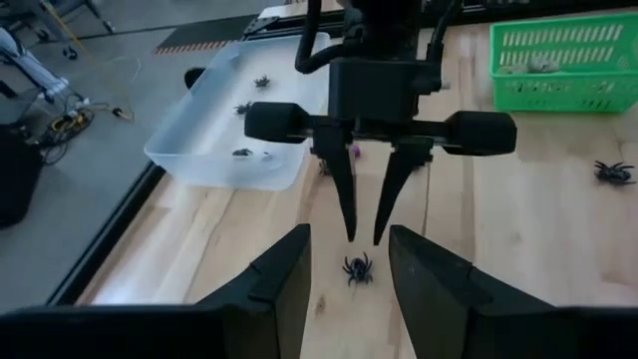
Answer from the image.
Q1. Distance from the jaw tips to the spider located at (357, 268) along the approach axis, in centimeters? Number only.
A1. 15.5

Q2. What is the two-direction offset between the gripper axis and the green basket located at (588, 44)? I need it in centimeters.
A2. right by 30.5, up by 8.0

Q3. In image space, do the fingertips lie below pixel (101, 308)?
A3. no

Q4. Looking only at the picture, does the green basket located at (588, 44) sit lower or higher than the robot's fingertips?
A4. higher

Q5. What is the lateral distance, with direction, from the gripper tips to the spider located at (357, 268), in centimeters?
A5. right by 2.2

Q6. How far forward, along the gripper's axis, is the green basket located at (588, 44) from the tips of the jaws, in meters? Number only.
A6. 0.317

